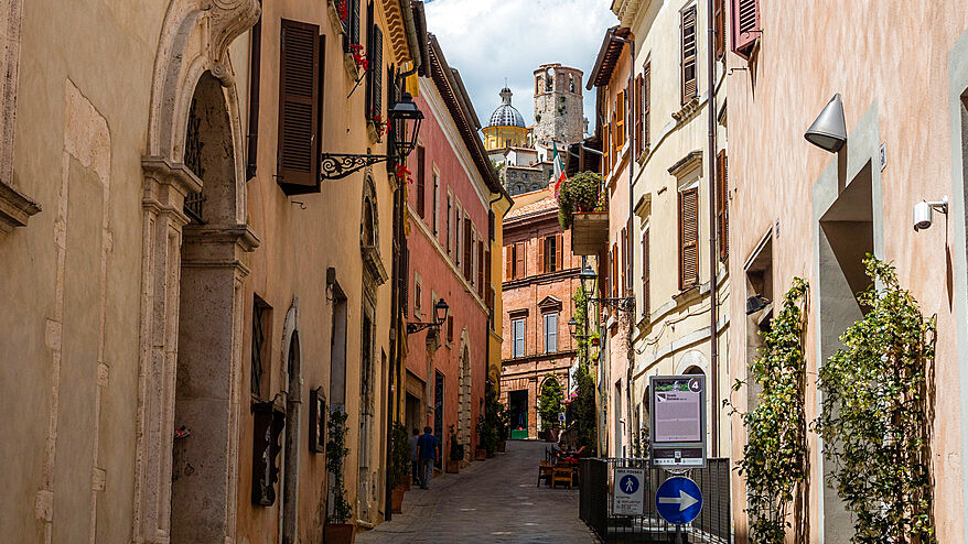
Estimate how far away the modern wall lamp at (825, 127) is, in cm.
856.2
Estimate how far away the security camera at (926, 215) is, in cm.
628.1
